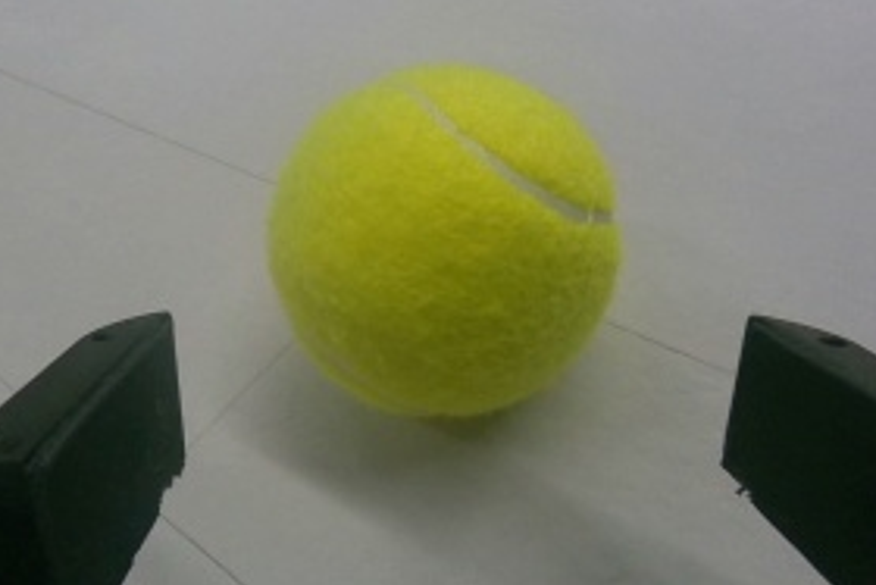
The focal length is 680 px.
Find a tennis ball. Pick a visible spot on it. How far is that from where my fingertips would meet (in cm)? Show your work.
Where the fingertips would meet: pixel (443, 355), depth ≈ 11.2 cm
Tennis ball: pixel (448, 245), depth ≈ 10.4 cm
Forward = object depth − fingertip depth = 10.4 − 11.2 = -0.8 cm
Right of the fingertips ≈ 0.0 cm
Down from the fingertips ≈ -1.7 cm
Straight-line distance = √(forward² + right² + down²) = √((-0.8)² + 0.0² + (-1.7)²) = 1.9 cm
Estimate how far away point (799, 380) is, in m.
0.081
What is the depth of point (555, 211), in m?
0.106
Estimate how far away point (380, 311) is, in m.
0.108
